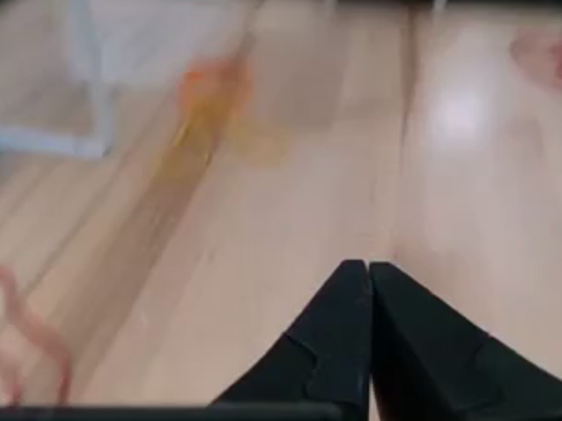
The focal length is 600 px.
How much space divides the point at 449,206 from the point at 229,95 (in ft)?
0.599

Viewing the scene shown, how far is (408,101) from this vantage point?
1.379 ft

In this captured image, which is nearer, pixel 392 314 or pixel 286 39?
pixel 392 314

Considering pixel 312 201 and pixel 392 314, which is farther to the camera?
pixel 312 201

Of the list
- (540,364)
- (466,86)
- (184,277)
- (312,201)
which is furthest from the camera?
(466,86)

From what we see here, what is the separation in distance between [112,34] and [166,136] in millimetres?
178

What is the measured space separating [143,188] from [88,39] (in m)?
0.085

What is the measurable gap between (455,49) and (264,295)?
31.5 cm

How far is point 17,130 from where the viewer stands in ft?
1.275

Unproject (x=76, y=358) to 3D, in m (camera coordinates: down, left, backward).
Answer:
(0.060, 0.082, -0.250)

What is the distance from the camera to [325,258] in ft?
0.967

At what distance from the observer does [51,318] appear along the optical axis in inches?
10.52

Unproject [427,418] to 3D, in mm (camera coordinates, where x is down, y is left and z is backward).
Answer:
(23, -17, -68)

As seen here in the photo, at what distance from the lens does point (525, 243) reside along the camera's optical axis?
11.90 inches

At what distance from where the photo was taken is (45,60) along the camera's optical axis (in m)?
0.472

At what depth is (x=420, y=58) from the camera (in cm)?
47.7

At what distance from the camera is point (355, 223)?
0.317 metres

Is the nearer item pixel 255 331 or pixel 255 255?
pixel 255 331

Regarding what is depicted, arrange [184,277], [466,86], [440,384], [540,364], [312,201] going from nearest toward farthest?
[440,384] < [540,364] < [184,277] < [312,201] < [466,86]

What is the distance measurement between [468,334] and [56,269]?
0.828ft

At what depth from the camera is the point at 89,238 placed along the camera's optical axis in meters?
0.309

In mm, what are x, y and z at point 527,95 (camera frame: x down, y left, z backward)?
(-84, -181, -428)

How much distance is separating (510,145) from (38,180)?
28.7cm
